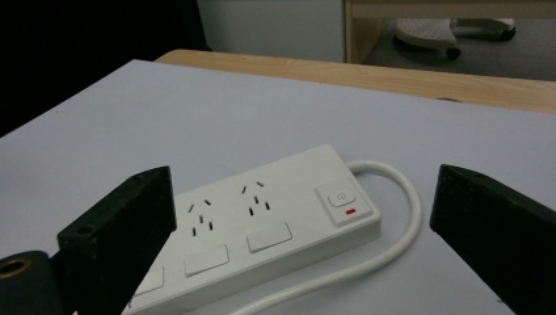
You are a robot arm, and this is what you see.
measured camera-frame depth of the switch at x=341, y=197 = 20.2 cm
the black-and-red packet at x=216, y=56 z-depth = not found
